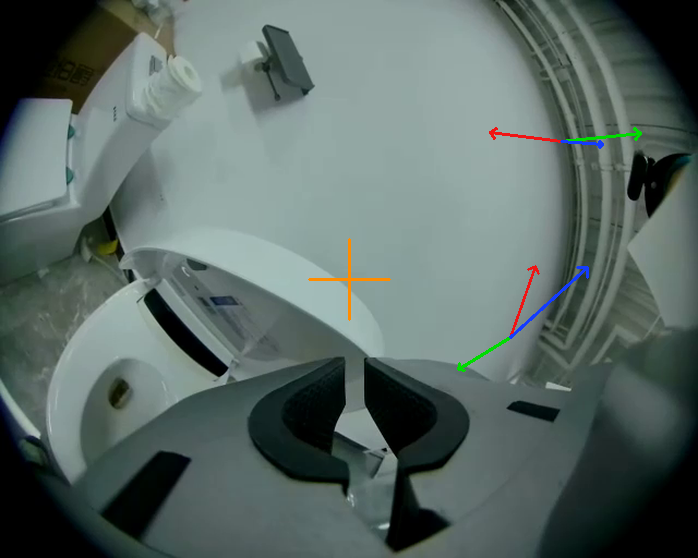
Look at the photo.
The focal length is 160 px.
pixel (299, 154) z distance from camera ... 0.396 meters.
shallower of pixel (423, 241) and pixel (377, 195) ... Pixel (377, 195).
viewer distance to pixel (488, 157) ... 0.472 meters.
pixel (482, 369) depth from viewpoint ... 1.062 meters.
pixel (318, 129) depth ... 0.375 meters.
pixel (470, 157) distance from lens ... 0.467 meters.
